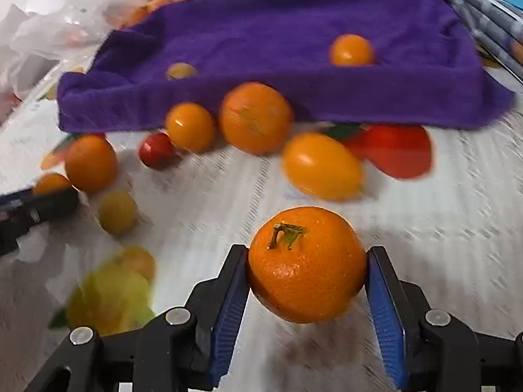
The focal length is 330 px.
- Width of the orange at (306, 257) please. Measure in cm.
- 3.8 centimeters
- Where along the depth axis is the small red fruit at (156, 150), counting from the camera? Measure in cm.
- 19.6 centimeters
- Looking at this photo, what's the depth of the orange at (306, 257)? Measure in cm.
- 9.9 centimeters
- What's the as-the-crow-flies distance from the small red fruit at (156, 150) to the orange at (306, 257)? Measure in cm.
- 14.3 centimeters
